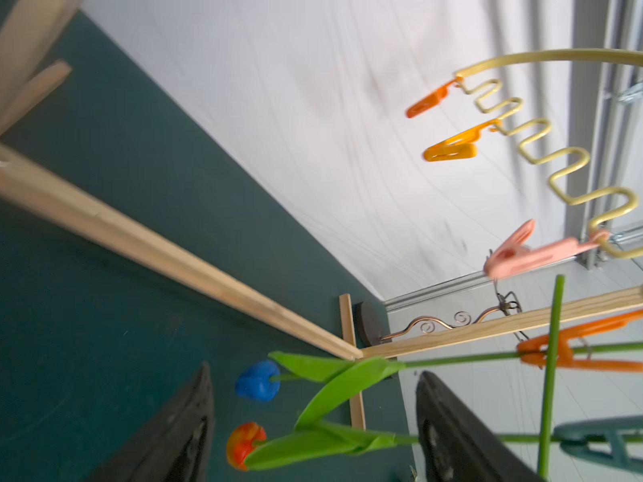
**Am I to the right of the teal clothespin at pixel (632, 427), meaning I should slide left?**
no

